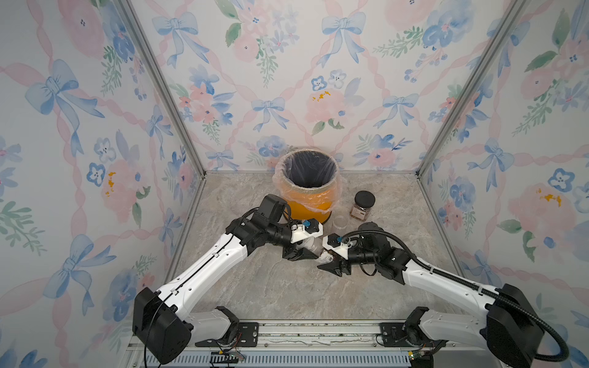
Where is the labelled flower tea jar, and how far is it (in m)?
(364, 199), 0.992 m
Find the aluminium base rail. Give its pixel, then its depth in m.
(367, 343), 0.747 m
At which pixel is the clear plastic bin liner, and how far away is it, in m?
(300, 176), 1.029 m
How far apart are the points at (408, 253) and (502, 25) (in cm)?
81.4
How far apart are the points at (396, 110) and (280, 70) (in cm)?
52.2
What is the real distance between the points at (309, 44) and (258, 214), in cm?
64.6
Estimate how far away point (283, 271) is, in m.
0.901
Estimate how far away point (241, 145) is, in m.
1.140
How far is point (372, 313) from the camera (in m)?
0.803
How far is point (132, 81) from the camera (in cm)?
76.0
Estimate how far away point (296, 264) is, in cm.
91.7
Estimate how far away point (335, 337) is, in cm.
76.3
